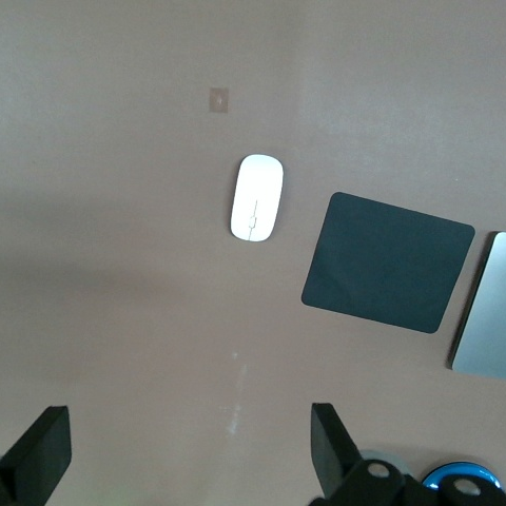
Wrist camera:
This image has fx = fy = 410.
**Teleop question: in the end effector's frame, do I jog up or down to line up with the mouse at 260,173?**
Up

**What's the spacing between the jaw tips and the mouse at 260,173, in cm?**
Approximately 40.9 cm

